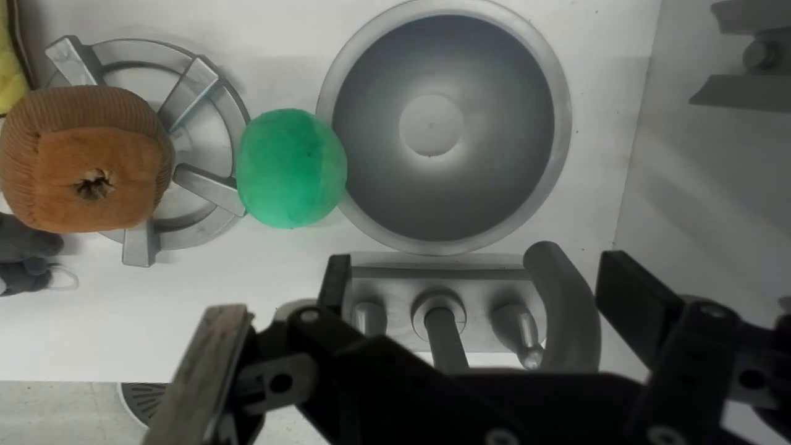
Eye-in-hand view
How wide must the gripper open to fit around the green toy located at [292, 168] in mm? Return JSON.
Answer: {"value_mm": 65}
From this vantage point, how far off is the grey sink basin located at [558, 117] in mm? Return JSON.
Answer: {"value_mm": 307}
